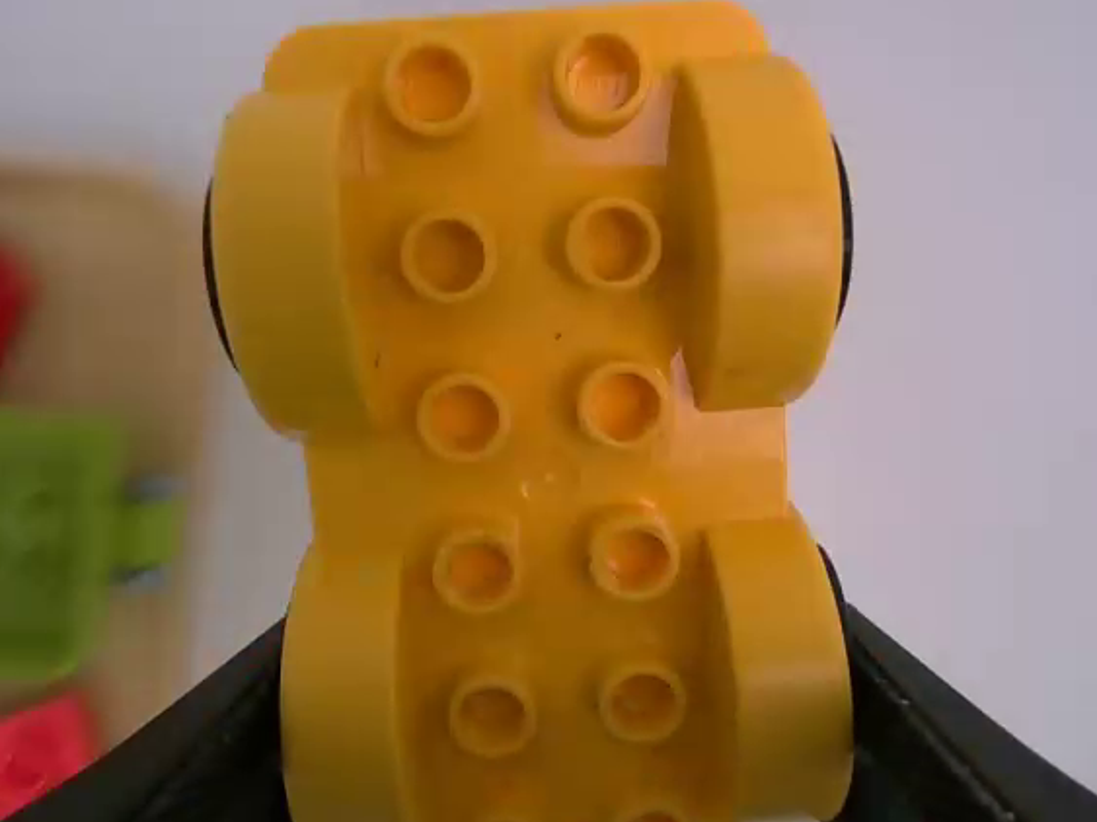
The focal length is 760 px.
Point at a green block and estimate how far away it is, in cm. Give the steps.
Pixel: (10, 534)
Edges: (50, 411), (50, 678)
Apparent size = 678 - 411 = 267 px
Real size: about 6.7 cm
Depth = focal length * real size / apparent size = 760 * 6.7 / 267 = 19.1 cm
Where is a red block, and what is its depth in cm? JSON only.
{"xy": [22, 758], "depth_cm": 20.9}
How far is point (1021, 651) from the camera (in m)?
0.285
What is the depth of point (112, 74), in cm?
24.5
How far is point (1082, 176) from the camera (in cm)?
30.7
